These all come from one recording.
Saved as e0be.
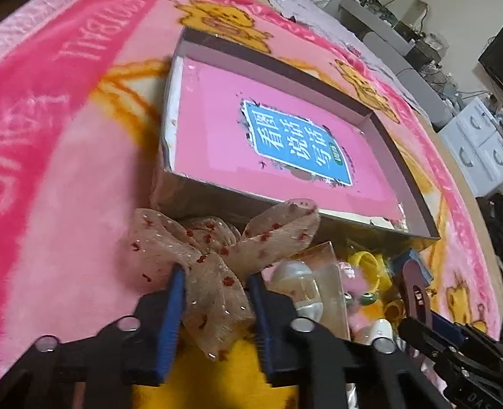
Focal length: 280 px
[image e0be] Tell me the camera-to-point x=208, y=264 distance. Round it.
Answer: The distance from the camera to point x=208, y=264 is 12 cm.
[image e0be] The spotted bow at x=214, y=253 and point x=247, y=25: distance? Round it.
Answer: The actual distance between the spotted bow at x=214, y=253 and point x=247, y=25 is close to 50 cm.
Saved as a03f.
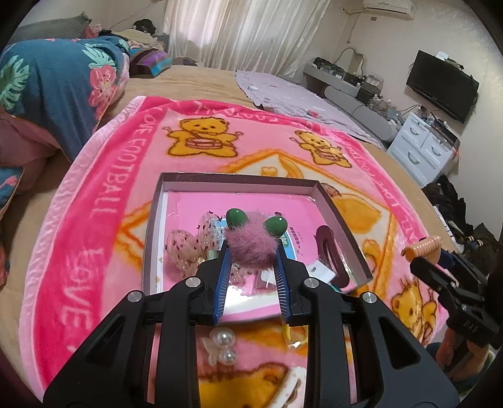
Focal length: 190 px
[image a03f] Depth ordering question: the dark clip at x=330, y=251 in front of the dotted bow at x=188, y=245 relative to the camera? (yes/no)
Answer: No
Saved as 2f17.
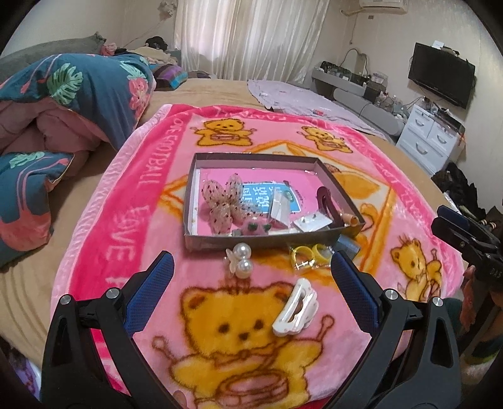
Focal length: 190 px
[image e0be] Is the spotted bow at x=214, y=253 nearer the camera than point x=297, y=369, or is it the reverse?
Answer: Comparing the spotted bow at x=214, y=253 with point x=297, y=369, the nearer to the camera is point x=297, y=369.
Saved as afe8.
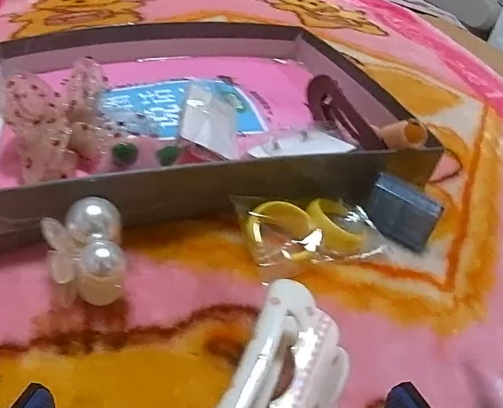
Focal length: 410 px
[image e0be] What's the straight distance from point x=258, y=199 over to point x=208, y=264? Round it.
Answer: In the real scene, point x=258, y=199 and point x=208, y=264 are separated by 5 cm, point to point.
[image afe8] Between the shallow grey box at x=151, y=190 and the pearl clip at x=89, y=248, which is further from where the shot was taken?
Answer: Given the pearl clip at x=89, y=248 and the shallow grey box at x=151, y=190, the farther one from the lens is the shallow grey box.
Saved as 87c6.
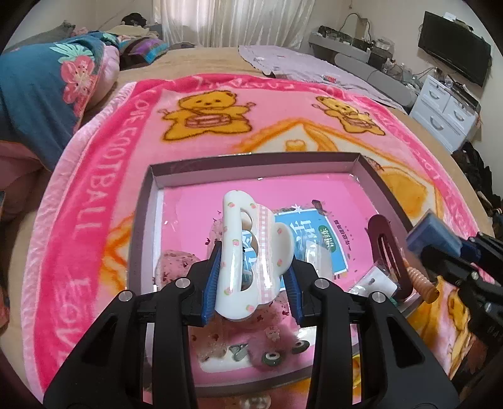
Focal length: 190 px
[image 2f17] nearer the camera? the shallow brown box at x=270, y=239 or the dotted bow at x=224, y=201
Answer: Of the dotted bow at x=224, y=201 and the shallow brown box at x=270, y=239, the one nearer the lens is the shallow brown box.
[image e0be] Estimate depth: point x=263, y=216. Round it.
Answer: Point x=263, y=216 appears at a camera distance of 15 cm.
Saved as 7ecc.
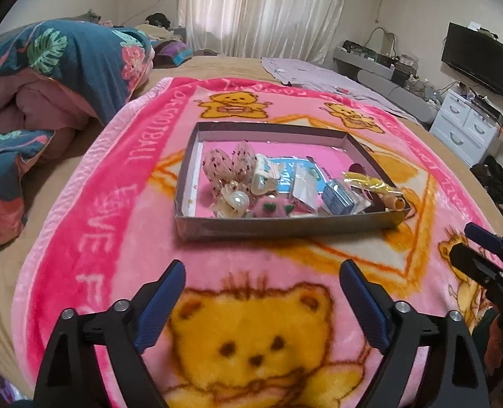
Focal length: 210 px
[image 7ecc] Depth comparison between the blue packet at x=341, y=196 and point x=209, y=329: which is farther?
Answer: For the blue packet at x=341, y=196 versus point x=209, y=329, the deeper object is the blue packet at x=341, y=196.
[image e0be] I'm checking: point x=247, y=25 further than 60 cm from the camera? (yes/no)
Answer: No
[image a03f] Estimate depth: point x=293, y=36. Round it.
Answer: The depth of point x=293, y=36 is 191 cm.
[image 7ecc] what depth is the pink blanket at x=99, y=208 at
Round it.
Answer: The distance from the camera to the pink blanket at x=99, y=208 is 24 cm.
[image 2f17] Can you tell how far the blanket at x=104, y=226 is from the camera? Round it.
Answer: From where the picture was taken, the blanket at x=104, y=226 is about 26 cm away.
